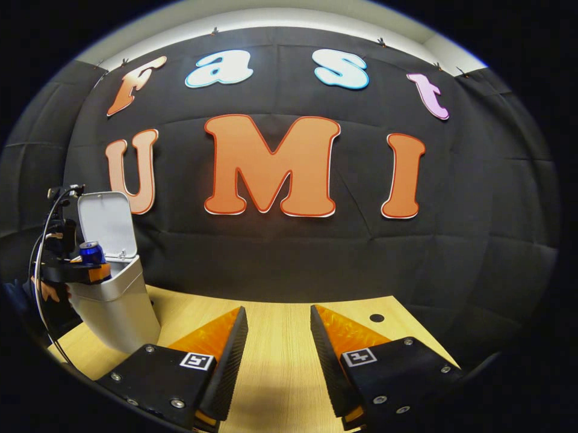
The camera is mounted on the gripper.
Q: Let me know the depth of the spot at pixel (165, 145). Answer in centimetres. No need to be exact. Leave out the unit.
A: 49
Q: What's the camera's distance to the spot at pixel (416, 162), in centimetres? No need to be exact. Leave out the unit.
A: 53
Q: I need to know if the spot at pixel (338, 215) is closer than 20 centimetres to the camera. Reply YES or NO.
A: NO
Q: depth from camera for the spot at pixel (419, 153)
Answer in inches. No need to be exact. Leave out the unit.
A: 21
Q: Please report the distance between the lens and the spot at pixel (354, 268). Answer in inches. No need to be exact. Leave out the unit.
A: 25
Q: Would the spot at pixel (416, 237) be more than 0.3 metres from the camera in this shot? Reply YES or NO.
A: YES
